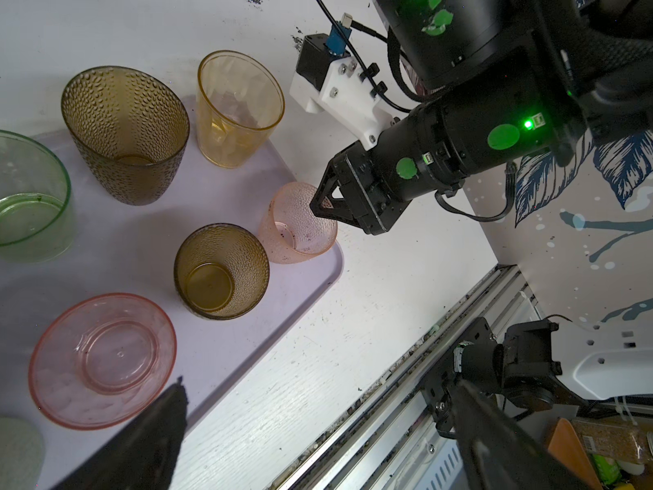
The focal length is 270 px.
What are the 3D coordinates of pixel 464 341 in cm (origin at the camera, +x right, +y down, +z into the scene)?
(21.9, 14.4, 44.8)

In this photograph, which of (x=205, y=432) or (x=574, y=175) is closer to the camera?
(x=205, y=432)

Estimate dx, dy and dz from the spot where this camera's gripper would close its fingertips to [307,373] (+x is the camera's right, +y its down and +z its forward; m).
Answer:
(-0.018, 0.087, 0.221)

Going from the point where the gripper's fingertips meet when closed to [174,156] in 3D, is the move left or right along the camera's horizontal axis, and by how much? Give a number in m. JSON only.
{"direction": "left", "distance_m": 0.111}

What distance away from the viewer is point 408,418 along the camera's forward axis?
36.9cm

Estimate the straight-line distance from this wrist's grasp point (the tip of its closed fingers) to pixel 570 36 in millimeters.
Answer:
171

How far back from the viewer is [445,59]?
0.460 ft

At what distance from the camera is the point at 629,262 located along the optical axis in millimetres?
494

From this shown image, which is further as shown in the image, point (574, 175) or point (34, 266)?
point (574, 175)

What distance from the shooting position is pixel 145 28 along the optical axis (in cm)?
32.3

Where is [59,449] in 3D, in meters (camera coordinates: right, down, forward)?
(-0.195, 0.140, 0.198)

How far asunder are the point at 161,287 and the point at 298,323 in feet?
0.49

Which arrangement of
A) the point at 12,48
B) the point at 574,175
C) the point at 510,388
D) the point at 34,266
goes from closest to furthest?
the point at 34,266
the point at 12,48
the point at 510,388
the point at 574,175

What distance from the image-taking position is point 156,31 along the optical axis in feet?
1.08

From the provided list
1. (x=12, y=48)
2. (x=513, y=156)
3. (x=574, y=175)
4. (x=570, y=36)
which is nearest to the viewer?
(x=570, y=36)

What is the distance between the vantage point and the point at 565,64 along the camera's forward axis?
0.406 ft

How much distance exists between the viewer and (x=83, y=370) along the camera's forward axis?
21.3 cm

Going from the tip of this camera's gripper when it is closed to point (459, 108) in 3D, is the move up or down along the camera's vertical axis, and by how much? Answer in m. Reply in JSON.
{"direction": "up", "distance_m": 0.125}

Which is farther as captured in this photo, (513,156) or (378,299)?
(378,299)

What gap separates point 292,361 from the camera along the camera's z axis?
31.0 centimetres

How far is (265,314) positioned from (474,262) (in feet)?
1.45

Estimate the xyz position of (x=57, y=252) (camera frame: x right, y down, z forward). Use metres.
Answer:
(-0.219, 0.006, 0.218)

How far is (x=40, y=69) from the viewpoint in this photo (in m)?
0.26

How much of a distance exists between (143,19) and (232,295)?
33.3 centimetres

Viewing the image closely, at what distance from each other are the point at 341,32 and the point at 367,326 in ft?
1.01

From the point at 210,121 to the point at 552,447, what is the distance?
0.69 m

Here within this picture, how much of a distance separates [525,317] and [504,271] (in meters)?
0.10
